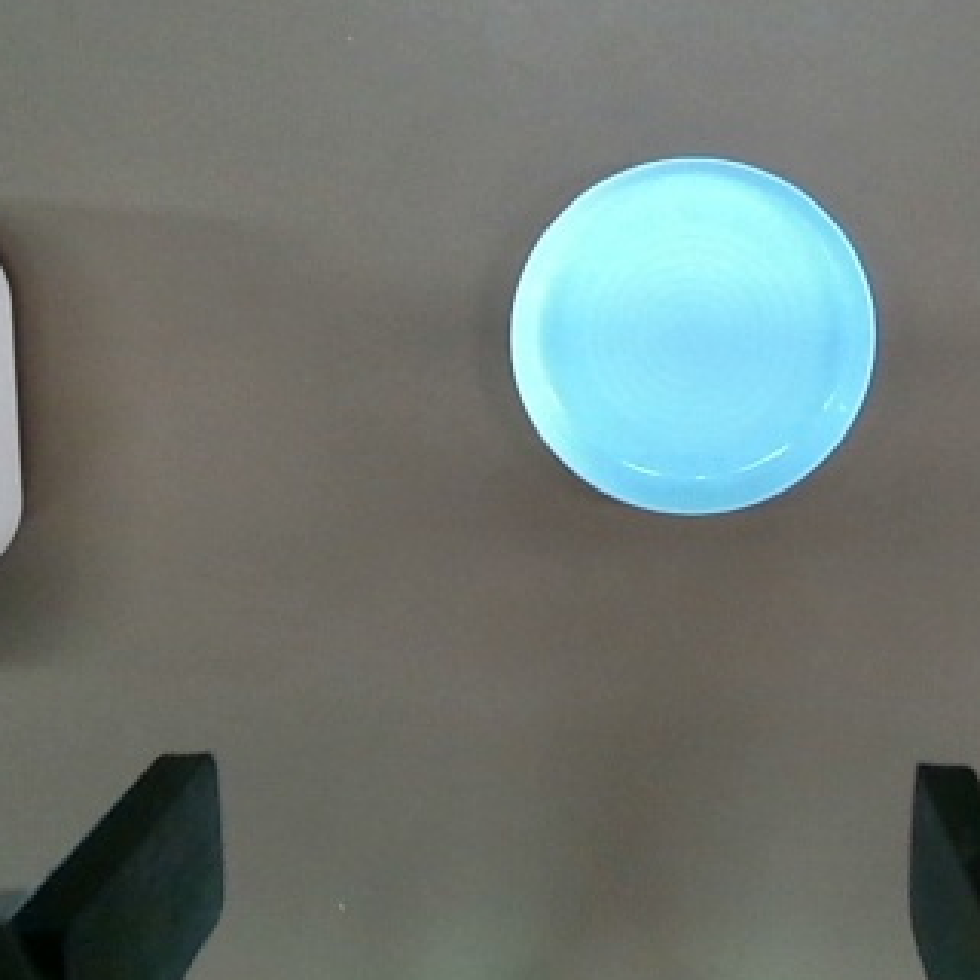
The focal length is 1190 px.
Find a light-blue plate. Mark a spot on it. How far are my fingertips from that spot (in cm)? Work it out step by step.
Where the fingertips would meet: pixel (577, 792), depth ≈ 16.4 cm
Light-blue plate: pixel (691, 309), depth ≈ 61.2 cm
Ahead = object depth − fingertip depth = 61.2 − 16.4 = 44.8 cm
Right of the fingertips ≈ 3.0 cm
Down from the fingertips ≈ -8.7 cm
Total distance = √(ahead² + right² + down²) = √(44.8² + 3.0² + (-8.7)²) = 45.7 cm
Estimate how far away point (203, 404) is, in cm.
62.8
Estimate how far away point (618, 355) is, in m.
0.62
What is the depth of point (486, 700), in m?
0.67
